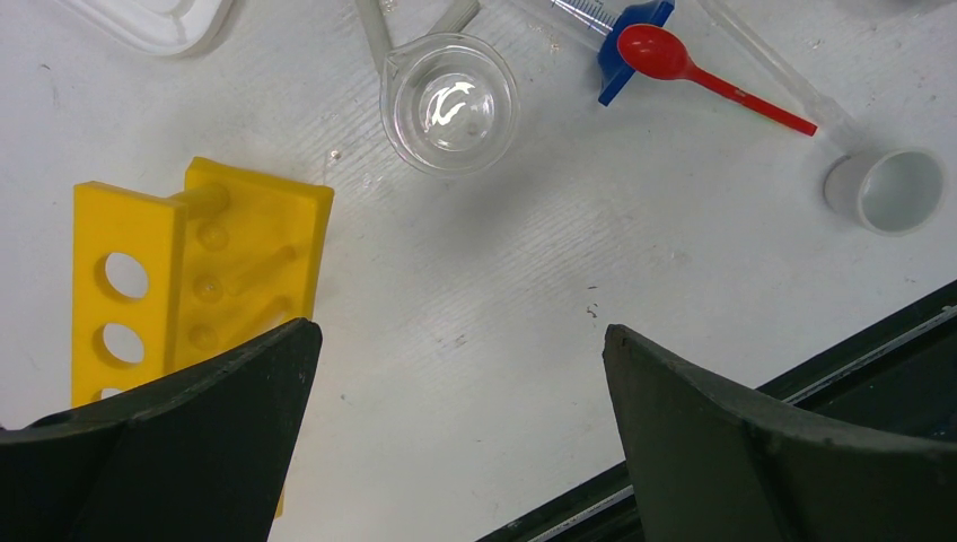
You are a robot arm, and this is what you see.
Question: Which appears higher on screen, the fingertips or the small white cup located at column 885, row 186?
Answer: the small white cup located at column 885, row 186

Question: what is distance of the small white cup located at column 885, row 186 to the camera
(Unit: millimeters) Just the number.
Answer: 265

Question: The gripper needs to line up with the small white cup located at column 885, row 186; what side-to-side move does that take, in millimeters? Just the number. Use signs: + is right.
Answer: 229

